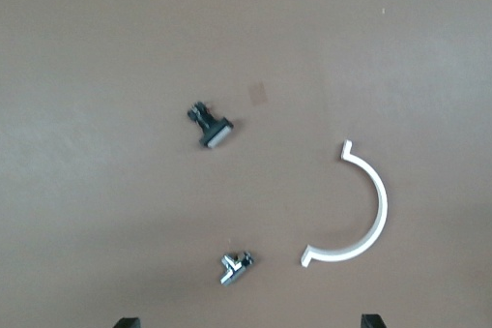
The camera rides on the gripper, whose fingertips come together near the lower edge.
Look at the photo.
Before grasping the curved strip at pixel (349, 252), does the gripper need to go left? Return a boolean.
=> false
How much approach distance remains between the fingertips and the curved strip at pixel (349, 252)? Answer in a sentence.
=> Looking down the gripper's axis, the fingertips are behind the curved strip at pixel (349, 252) by 15.3 inches.
